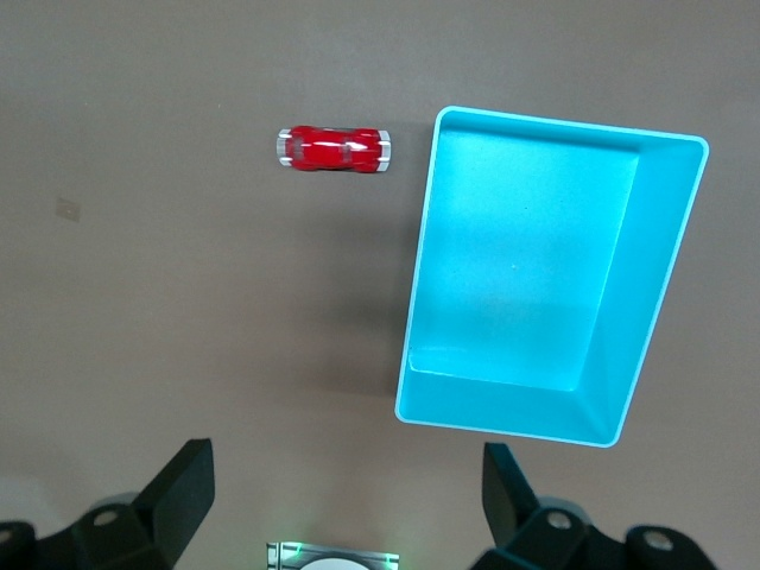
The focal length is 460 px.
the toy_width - 0.040 m
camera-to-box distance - 0.441 m
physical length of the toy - 0.116 m
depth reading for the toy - 0.457 m
